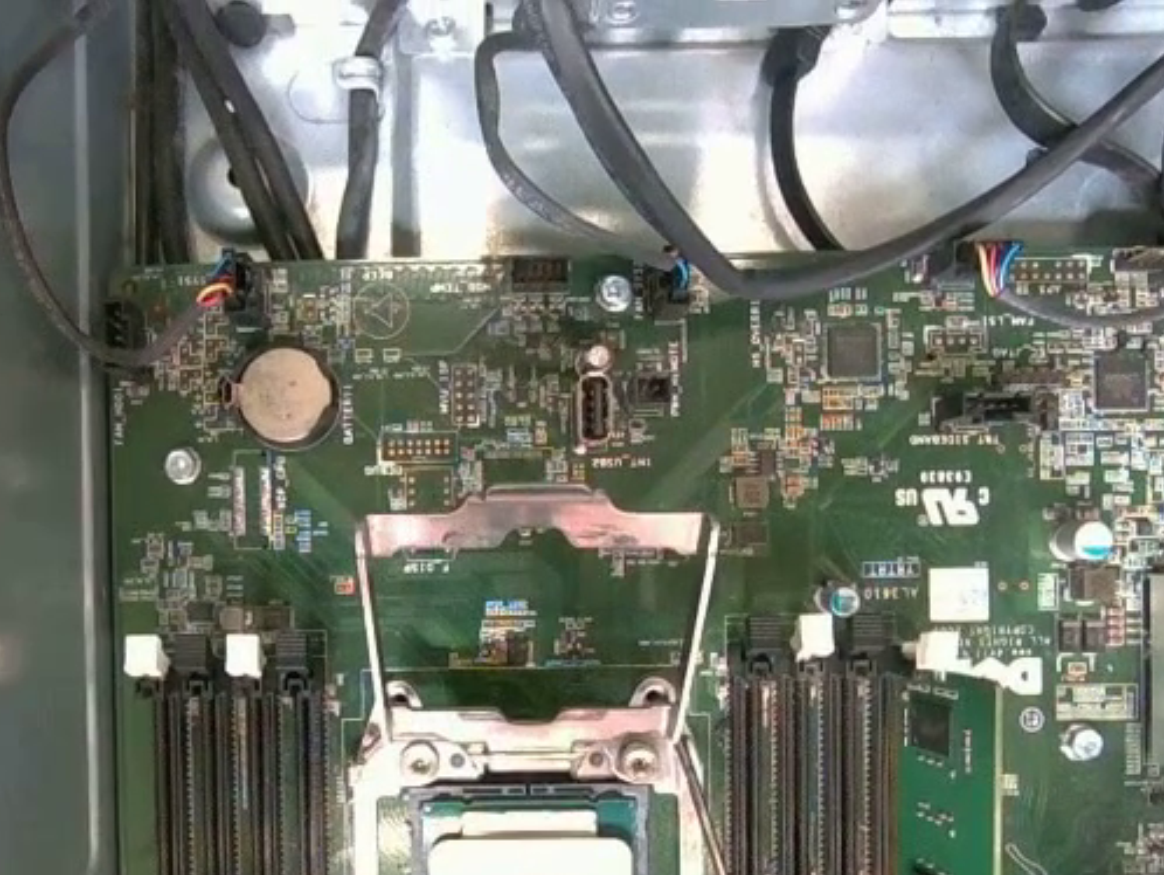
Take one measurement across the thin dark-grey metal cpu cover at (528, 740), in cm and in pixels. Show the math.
Real size ≈ 6.9 cm
Edges: (359, 748), (683, 733)
Size in the image = √((683 − 359)² + (748 − 733)²) = 324 px
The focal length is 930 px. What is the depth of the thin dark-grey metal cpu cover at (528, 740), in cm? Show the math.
Distance from the camera = focal length × real size / size in the image = 930 × 6.9 / 324 = 19.8 cm
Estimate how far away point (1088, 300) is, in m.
0.20
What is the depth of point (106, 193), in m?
0.20
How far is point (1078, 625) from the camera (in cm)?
19.9
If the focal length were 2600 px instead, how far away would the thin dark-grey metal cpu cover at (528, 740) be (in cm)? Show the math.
Distance from the camera = focal length × real size / size in the image = 2600 × 6.9 / 324 = 55.4 cm
